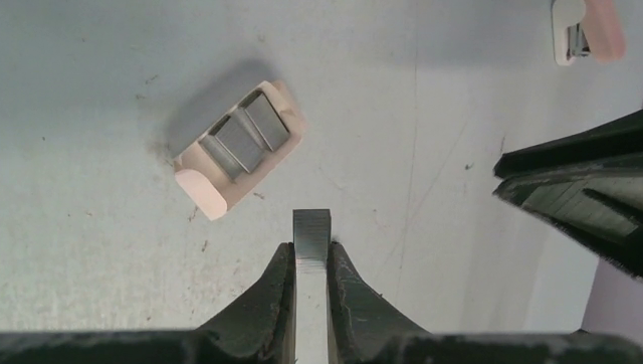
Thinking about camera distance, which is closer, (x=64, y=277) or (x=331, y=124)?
(x=64, y=277)

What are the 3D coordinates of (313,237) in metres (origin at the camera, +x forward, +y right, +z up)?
(0.140, -0.003, -0.018)

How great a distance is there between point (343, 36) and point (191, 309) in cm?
16.3

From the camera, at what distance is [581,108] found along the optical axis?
44.2 cm

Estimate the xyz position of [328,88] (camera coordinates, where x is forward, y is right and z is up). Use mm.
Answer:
(236, 3, 50)

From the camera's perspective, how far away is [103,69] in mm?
167

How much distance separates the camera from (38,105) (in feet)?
0.511

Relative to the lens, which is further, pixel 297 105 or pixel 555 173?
pixel 297 105

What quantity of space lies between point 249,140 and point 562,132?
351 millimetres

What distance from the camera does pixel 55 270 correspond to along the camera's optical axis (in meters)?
0.171

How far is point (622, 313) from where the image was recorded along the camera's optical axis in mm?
621

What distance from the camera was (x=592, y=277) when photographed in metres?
0.591

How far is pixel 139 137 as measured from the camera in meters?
0.180

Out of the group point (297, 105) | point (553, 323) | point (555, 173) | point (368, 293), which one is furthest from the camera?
point (553, 323)

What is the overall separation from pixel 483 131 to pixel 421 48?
101 millimetres

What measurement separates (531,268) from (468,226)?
0.155 meters

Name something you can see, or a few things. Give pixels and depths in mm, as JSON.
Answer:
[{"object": "small pale open box", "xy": [238, 147], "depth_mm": 202}, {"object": "pink stapler", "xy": [587, 36], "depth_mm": 356}]

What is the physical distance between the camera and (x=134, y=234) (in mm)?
187
